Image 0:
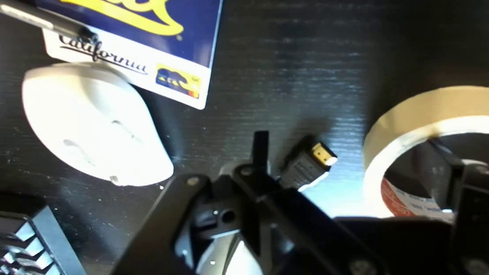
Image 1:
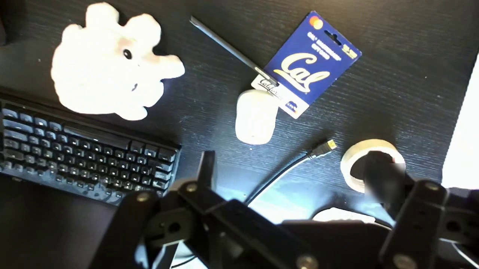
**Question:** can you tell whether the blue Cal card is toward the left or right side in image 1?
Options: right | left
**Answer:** right

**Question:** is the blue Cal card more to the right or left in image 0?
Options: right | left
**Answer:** left

